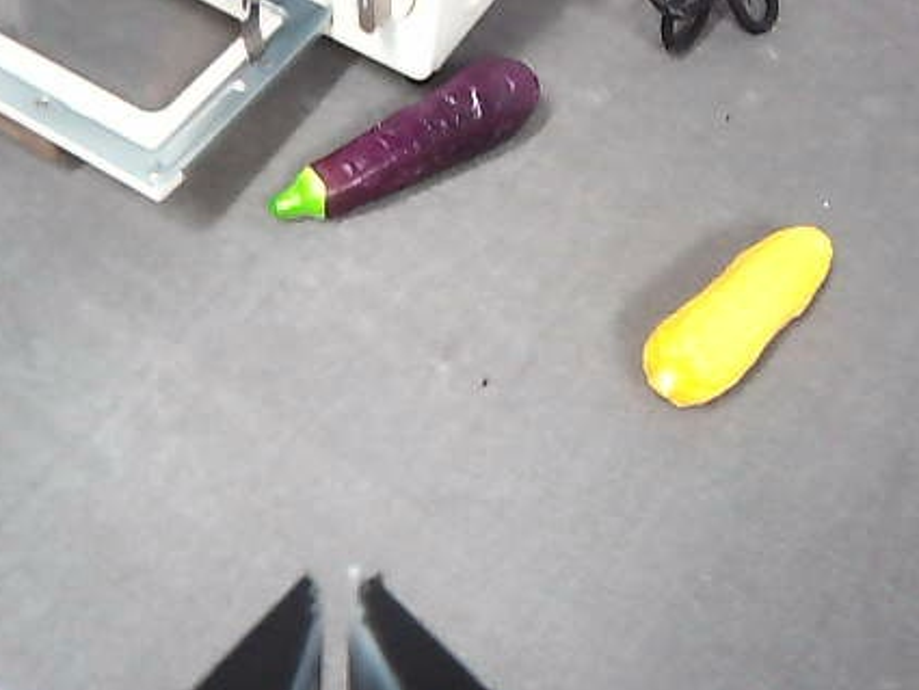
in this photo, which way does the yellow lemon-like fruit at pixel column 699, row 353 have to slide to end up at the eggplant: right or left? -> left
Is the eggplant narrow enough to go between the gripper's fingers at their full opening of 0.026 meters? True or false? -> false
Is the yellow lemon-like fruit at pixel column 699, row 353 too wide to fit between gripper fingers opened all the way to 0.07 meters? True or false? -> false
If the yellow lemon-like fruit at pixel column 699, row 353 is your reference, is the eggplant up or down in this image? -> up
